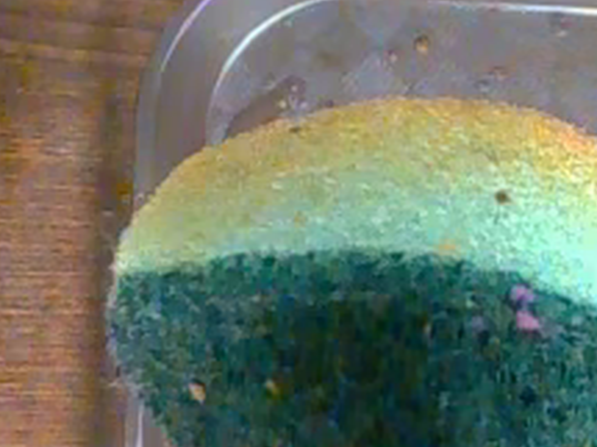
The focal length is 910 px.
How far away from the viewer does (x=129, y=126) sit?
22.4 cm

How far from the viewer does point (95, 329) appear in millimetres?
228

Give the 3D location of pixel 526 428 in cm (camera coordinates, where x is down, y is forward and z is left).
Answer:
(1.8, 7.6, -2.0)

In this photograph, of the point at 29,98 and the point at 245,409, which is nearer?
the point at 245,409

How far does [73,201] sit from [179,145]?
0.03 metres

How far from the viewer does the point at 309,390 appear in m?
0.08

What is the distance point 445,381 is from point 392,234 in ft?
0.04

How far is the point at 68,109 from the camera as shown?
224 mm

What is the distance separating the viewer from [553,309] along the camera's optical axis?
0.230 feet

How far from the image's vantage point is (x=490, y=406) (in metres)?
0.07

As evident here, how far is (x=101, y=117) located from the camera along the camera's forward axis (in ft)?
0.73

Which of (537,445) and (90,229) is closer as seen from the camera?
(537,445)

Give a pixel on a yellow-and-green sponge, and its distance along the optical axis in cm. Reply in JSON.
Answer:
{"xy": [429, 326], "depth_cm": 7.2}

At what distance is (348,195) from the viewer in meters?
0.07

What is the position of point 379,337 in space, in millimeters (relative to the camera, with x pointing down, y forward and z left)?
(9, 73, -7)

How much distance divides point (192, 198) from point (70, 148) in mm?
152
